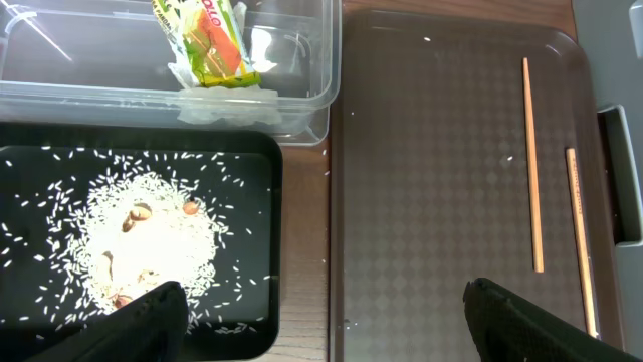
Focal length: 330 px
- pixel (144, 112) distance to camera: 24.9 cm.
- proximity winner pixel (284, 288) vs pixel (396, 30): Pixel (284, 288).
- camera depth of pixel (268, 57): 33.8 cm.
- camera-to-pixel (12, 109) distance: 23.7 cm.
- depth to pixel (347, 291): 30.9 cm.
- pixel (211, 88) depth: 25.1 cm.
